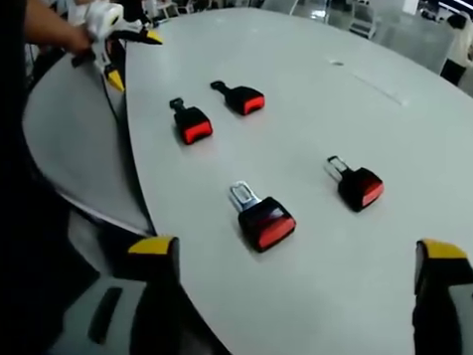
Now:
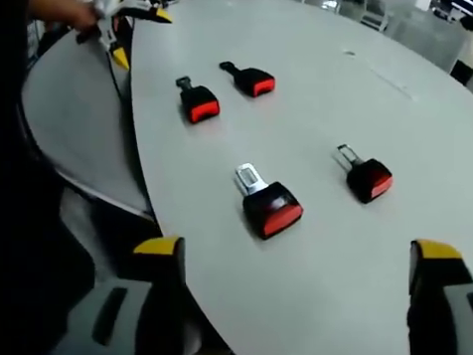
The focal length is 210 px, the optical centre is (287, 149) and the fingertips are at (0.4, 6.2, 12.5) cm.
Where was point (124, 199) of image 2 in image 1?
[126, 219]
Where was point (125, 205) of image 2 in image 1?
[127, 225]
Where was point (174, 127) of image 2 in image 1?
[169, 148]
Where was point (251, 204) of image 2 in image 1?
[247, 219]
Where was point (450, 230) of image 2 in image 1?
[447, 230]
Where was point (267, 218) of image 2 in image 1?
[262, 231]
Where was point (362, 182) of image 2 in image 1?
[353, 191]
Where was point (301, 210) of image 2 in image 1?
[294, 222]
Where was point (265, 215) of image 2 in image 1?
[260, 228]
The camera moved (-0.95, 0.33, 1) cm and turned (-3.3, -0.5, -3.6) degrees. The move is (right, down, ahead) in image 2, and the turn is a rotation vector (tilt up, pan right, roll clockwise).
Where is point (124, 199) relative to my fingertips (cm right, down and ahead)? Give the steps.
In image 1: (126, 219)
Lens distortion: too large to triangulate
Depth ≈ 17.6 cm
Right of the camera ≈ -18.0 cm
Down from the camera ≈ 5.5 cm
From the fingertips = (right, down, depth) - fingertips = (-18.0, 5.5, 17.6) - (0.4, 6.2, 12.5) = (-18.4, -0.7, 5.1) cm
Between the fingers? no
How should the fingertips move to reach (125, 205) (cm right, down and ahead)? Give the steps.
In image 1: (127, 225)
Lens distortion: too large to triangulate
Depth ≈ 17.3 cm
Right of the camera ≈ -17.7 cm
Down from the camera ≈ 6.1 cm
From the fingertips = (right, down, depth) - fingertips = (-17.7, 6.1, 17.3) - (0.4, 6.2, 12.5) = (-18.1, -0.1, 4.8) cm
Between the fingers? no
